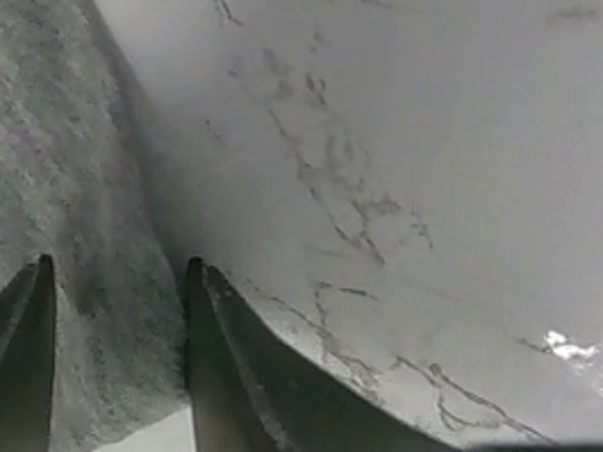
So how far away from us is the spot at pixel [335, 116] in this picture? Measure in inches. The spot at pixel [335, 116] sits about 5.2 inches away.
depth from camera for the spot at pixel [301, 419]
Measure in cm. About 8.7 centimetres.
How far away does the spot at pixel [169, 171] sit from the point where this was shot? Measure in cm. 14.5 centimetres, roughly.
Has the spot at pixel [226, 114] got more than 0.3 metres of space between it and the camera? Nope
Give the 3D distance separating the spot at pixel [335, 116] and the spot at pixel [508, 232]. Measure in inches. Approximately 1.1 inches.
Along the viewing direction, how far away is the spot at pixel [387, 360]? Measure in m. Looks like 0.148 metres.
